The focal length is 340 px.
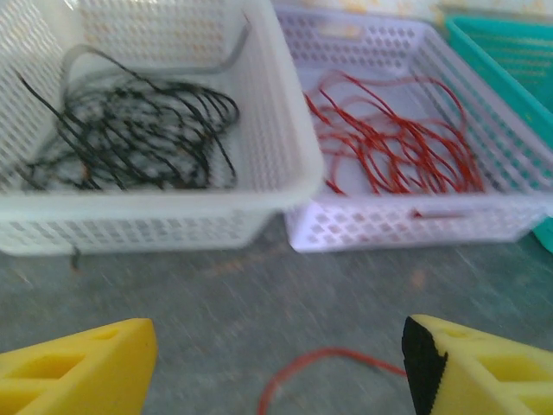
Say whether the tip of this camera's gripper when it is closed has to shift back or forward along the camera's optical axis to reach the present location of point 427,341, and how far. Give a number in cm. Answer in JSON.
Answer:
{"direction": "back", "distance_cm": 1.7}

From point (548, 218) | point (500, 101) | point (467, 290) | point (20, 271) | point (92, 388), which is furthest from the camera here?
point (500, 101)

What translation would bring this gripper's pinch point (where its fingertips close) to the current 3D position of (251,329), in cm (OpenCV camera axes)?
(-1.7, 5.5, 15.7)

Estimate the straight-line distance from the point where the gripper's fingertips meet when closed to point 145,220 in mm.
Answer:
149

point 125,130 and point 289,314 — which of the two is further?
point 125,130

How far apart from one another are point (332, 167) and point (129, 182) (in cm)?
20.5

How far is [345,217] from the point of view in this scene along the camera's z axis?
0.258 m

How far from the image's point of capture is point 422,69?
1.581 feet

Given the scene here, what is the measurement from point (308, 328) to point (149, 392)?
0.117 metres

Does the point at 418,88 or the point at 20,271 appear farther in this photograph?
the point at 418,88

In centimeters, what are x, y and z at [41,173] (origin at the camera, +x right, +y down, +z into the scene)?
(-19.9, -3.0, 29.0)

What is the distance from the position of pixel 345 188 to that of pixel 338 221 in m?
0.099

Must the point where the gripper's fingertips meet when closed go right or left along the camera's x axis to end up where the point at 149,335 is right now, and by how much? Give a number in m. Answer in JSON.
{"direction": "left", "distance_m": 0.035}

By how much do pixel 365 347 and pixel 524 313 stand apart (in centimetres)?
15.6

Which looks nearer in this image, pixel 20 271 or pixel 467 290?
pixel 20 271

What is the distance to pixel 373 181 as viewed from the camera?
1.169 ft

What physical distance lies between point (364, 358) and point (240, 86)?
322 mm

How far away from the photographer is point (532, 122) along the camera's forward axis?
1.065 ft

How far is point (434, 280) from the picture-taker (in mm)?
302

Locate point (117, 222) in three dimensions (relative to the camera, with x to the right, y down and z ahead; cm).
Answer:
(-9.7, 0.9, 21.3)

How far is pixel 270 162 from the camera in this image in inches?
11.04

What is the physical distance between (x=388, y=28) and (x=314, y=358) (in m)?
0.449

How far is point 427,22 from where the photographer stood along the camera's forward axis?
49.1cm

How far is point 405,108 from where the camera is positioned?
1.520ft

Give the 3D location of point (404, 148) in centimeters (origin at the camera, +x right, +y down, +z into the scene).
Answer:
(15.7, -7.1, 40.1)

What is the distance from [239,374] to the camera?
23.0 cm

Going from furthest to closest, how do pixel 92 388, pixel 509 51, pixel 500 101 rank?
1. pixel 509 51
2. pixel 500 101
3. pixel 92 388
